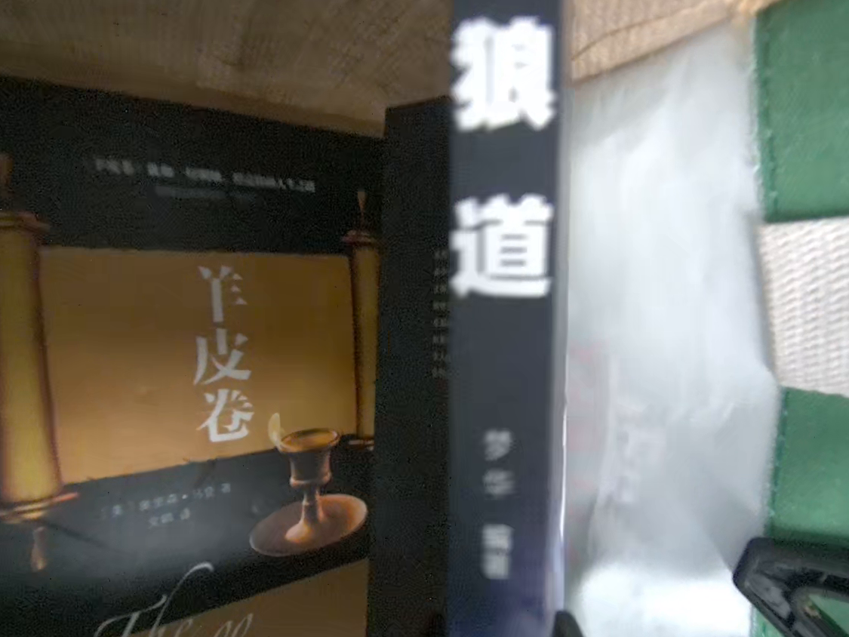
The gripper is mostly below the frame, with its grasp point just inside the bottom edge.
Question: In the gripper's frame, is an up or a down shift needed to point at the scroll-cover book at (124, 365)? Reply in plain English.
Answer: For pointing at the scroll-cover book at (124, 365), the required vertical shift in the gripper's frame is up.

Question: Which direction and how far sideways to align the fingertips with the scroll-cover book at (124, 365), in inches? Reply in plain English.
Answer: The arm's lateral step to align the jaws with the scroll-cover book at (124, 365) is 3.7 in left.

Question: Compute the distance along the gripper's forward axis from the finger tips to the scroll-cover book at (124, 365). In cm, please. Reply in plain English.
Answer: Ignoring sideways offset, the scroll-cover book at (124, 365) is ahead of the fingertips along the tool axis by 5.1 cm.

